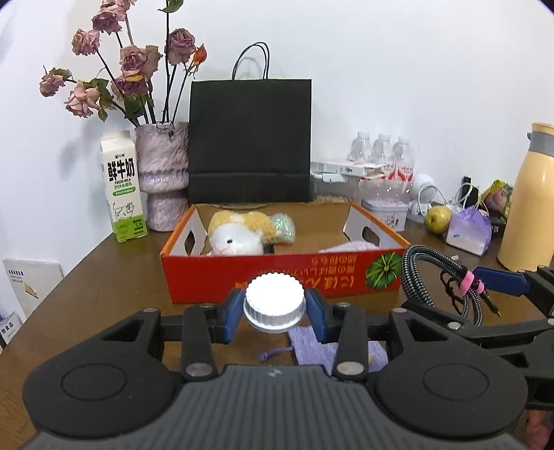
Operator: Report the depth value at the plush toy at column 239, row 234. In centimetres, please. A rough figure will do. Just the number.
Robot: 32
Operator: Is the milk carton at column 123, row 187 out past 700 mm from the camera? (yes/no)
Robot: no
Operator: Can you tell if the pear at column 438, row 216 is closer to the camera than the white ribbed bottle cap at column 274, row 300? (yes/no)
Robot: no
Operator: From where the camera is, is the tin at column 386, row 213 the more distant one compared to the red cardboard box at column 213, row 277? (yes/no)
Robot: yes
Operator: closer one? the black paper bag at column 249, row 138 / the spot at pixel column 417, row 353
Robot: spot at pixel column 417, row 353
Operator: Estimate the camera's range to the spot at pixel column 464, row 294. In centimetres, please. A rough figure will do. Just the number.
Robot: 17
